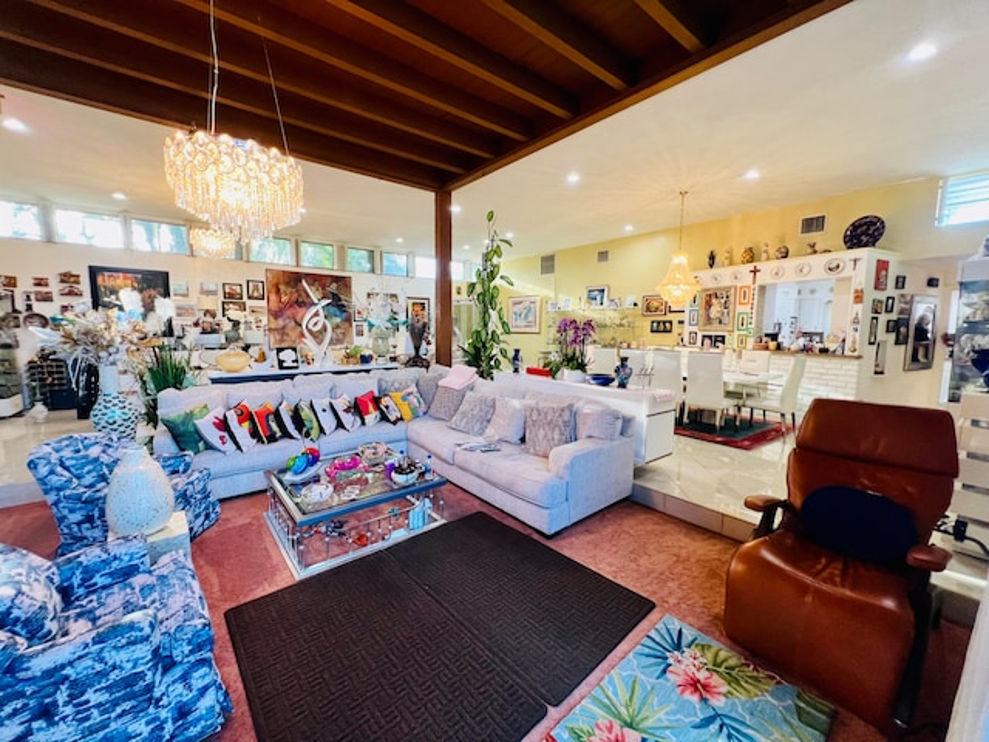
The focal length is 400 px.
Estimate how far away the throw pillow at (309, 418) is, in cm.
341.3
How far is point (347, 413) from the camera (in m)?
3.671
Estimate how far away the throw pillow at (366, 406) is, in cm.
382.2
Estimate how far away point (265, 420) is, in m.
3.264
